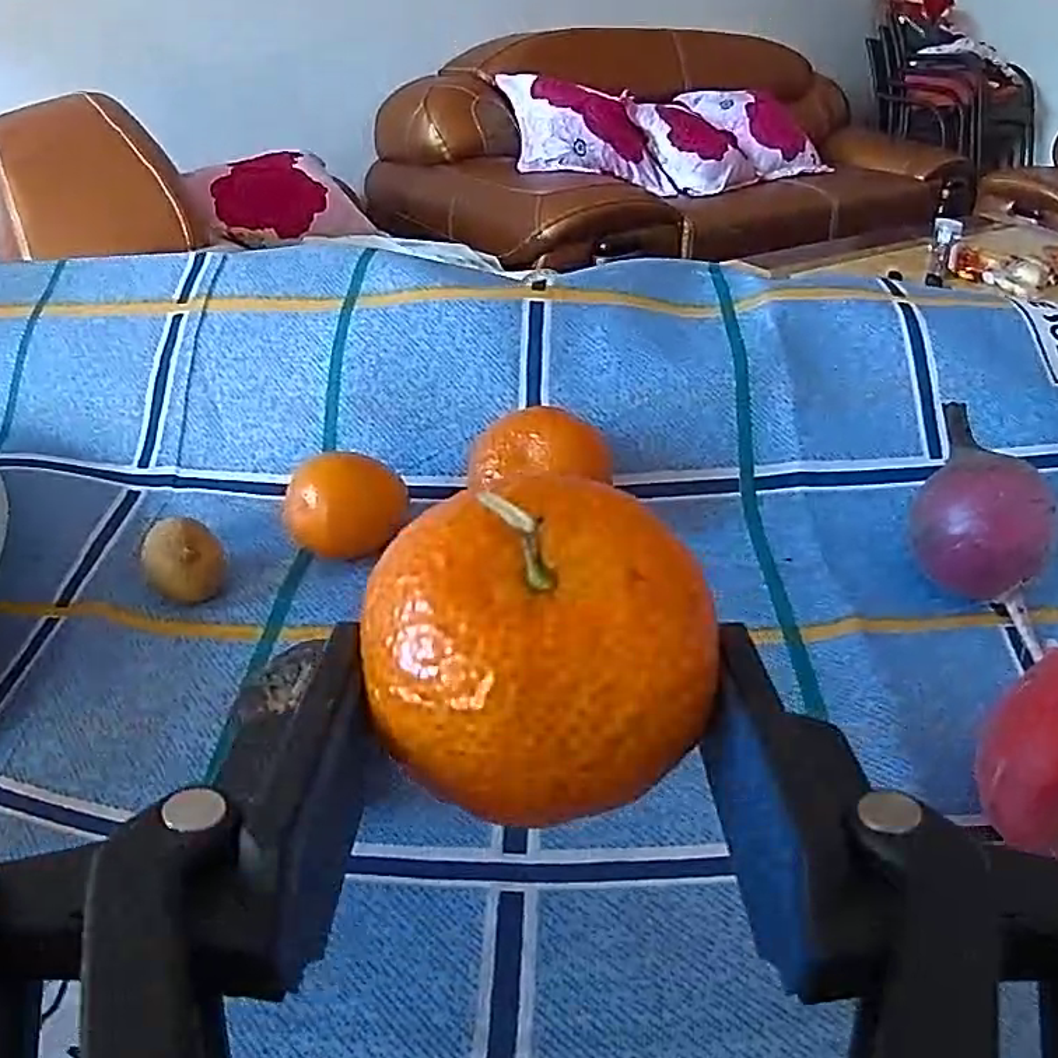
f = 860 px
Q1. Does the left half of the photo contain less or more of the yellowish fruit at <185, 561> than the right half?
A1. more

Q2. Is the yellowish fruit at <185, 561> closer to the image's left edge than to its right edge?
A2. yes

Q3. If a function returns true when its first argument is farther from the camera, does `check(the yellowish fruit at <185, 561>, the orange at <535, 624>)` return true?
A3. yes

